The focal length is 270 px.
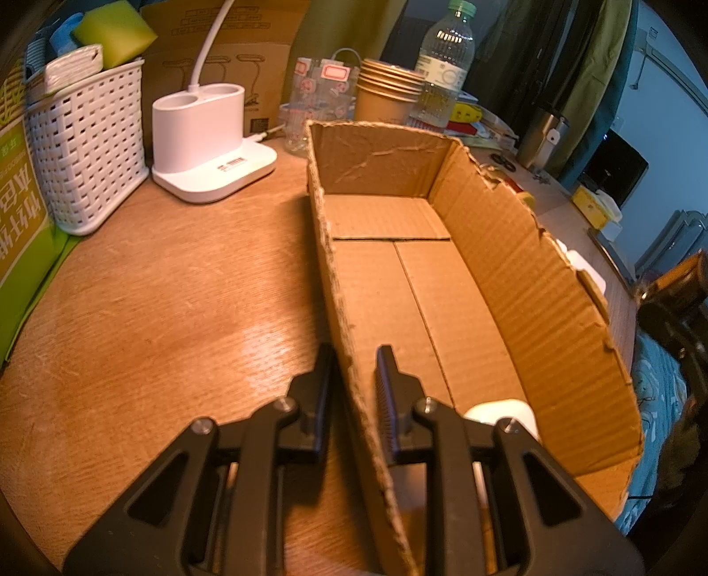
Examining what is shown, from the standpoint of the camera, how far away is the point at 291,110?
22.4 centimetres

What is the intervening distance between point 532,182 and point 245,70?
516 mm

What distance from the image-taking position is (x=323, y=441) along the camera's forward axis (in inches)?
2.84

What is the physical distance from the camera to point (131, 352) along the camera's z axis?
0.102 metres

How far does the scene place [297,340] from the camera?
0.438ft

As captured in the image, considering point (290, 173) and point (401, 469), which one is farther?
point (290, 173)

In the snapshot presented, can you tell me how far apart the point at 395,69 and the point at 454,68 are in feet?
0.274

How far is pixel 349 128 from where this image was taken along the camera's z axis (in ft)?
0.565

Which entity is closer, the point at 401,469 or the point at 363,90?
the point at 401,469

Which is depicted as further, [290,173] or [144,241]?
[290,173]

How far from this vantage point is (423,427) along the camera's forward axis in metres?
0.072

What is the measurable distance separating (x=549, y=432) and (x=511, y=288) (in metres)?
0.095

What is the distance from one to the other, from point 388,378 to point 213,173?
0.198m

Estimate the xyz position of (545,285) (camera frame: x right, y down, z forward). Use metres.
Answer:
(0.112, 0.000, 0.129)

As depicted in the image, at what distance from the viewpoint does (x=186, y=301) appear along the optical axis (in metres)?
0.128

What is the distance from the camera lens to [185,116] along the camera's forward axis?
146mm

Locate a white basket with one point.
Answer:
(88, 146)

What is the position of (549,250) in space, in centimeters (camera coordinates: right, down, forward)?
(11.4, -2.1, 12.5)
